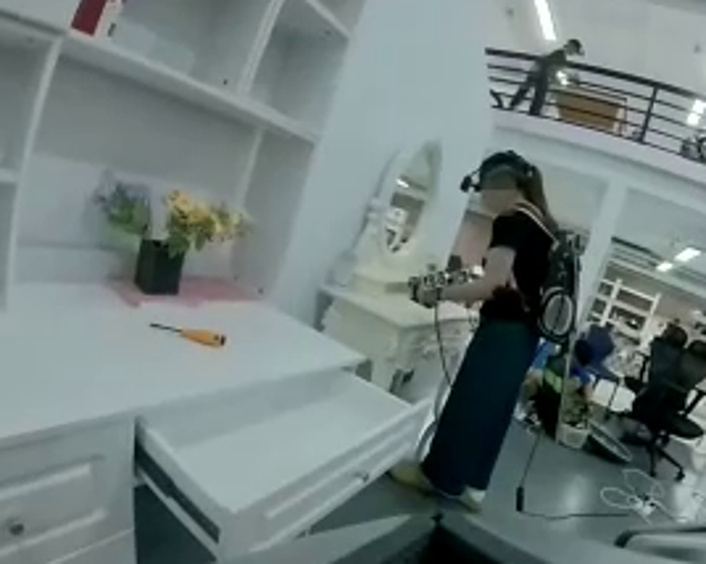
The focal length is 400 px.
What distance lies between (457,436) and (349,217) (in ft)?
3.607

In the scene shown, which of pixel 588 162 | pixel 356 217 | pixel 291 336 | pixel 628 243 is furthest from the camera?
pixel 628 243

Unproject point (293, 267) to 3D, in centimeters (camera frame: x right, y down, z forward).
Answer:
(-24.6, -6.1, 168.1)

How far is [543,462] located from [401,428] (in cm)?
208.6

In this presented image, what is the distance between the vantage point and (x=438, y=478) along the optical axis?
1649mm

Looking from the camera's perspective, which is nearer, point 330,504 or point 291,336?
point 330,504

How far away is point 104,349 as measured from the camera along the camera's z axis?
0.681 metres

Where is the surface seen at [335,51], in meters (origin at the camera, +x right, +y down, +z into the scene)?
(-0.069, -0.686, 1.135)

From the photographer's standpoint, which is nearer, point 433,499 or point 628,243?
point 433,499

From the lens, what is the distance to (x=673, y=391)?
2.681m

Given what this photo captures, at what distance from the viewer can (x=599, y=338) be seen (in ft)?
10.224

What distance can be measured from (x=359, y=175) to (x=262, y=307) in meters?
0.851

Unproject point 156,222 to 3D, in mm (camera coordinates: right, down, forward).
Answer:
(-566, -176, 1136)

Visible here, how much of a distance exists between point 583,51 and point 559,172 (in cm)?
176.8

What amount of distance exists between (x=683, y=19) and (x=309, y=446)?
19.643 feet

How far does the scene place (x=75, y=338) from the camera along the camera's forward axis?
0.686m

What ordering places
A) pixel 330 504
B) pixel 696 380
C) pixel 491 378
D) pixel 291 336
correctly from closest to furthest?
pixel 330 504
pixel 291 336
pixel 491 378
pixel 696 380

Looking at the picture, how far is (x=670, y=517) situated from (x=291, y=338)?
2704mm

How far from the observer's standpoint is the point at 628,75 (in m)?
3.735

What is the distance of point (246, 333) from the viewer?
978 millimetres

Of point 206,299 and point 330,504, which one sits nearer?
point 330,504

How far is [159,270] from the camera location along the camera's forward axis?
3.267ft

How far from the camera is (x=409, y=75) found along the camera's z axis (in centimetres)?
180.4
